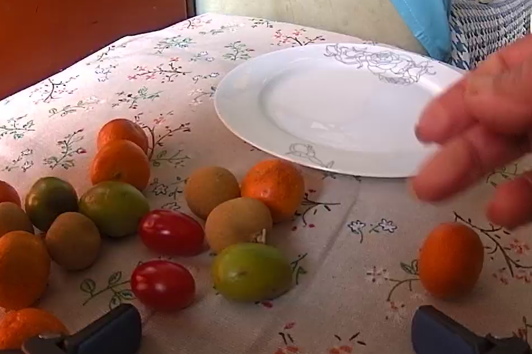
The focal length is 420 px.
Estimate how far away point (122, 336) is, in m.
0.115
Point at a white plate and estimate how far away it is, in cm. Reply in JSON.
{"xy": [336, 108], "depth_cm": 28.5}
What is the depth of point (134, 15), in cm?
43.5
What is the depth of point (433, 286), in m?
0.156
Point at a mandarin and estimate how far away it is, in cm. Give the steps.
Location: (274, 181)
Edges: (252, 168), (299, 205)
Apparent span = sqrt((299 - 252)**2 + (205 - 168)**2) = 60 px
Real span ~ 2.8 cm
Distance = focal length * real span / apparent span = 420 * 2.8 / 60 = 19.6 cm
